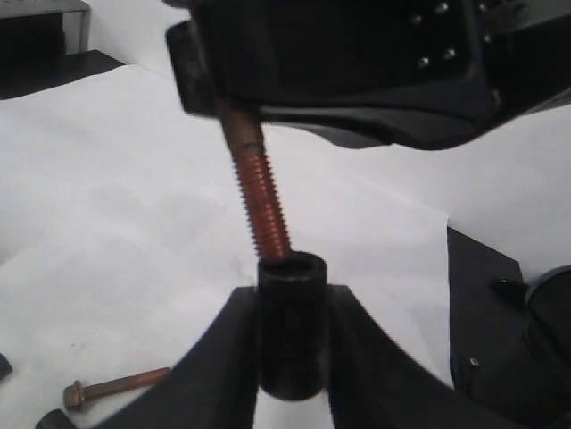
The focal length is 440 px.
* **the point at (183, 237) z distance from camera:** 45.6 cm
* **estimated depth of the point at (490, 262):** 61.6 cm
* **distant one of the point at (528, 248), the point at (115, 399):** The point at (528, 248)
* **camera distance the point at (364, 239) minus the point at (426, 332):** 9.8 cm
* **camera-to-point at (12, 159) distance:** 46.4 cm
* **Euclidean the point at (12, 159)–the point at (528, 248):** 64.9 cm
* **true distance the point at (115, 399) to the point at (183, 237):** 18.2 cm
